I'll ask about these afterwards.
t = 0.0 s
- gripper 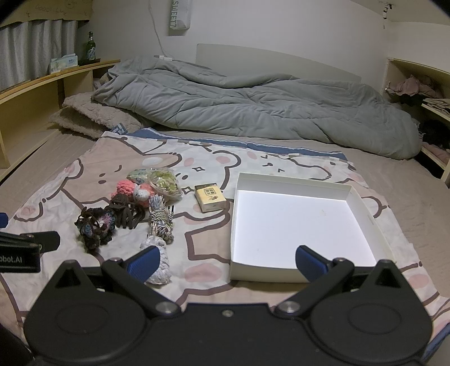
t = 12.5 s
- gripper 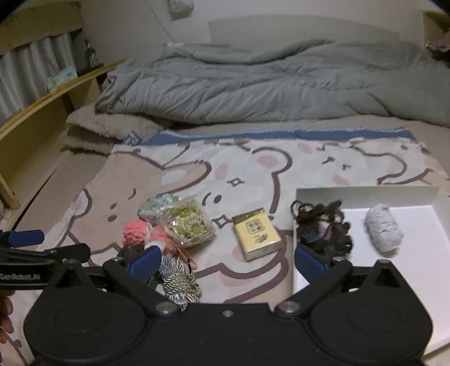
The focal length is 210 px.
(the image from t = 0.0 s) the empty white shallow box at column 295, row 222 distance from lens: 0.442 m
